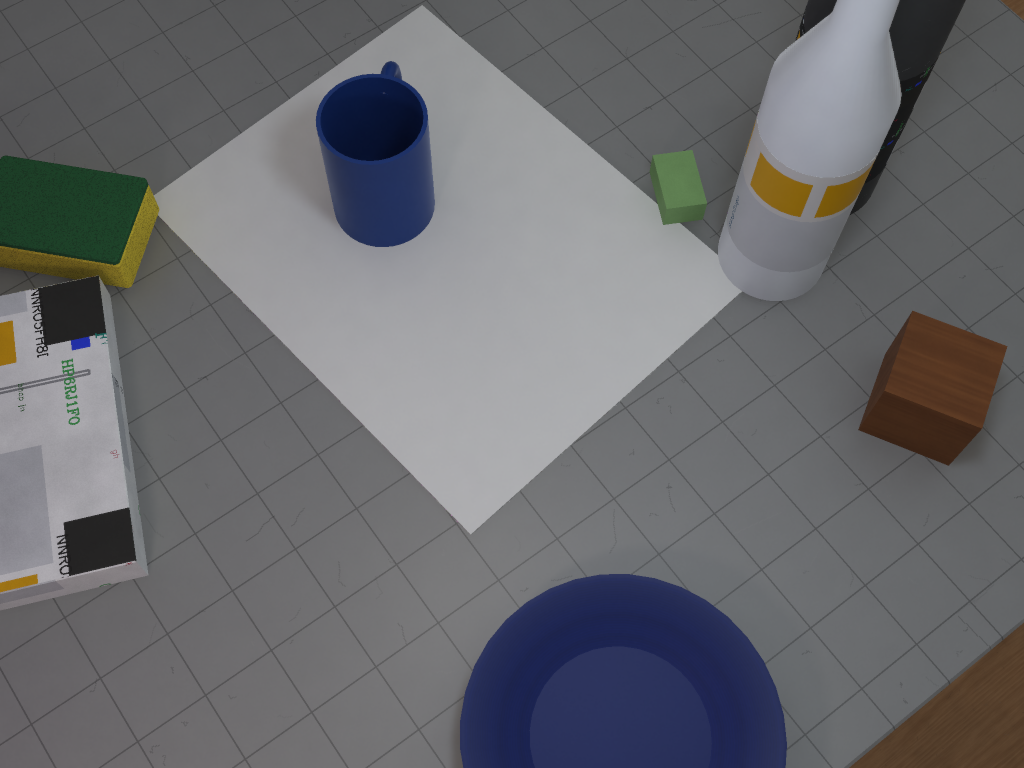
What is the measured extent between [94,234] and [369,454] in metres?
0.24

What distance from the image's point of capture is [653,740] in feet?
2.42

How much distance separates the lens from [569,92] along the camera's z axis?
3.108 ft

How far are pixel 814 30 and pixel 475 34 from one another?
35.4 centimetres

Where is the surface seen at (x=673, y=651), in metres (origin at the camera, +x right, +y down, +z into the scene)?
(0.099, 0.164, 0.758)

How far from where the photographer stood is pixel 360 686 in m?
0.75

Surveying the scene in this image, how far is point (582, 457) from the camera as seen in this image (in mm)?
820

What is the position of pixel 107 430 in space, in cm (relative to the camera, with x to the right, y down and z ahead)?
(-25.8, 3.0, 79.1)

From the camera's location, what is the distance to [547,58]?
961 mm

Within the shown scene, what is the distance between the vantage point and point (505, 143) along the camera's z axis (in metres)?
0.92

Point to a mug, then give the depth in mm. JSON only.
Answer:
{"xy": [374, 133], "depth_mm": 878}

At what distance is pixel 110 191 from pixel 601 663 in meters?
0.46

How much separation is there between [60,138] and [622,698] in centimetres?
57.6

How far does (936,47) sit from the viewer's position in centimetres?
74.5

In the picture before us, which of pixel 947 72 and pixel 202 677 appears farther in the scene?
pixel 947 72

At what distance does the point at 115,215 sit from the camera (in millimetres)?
847

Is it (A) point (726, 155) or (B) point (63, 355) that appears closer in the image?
(B) point (63, 355)
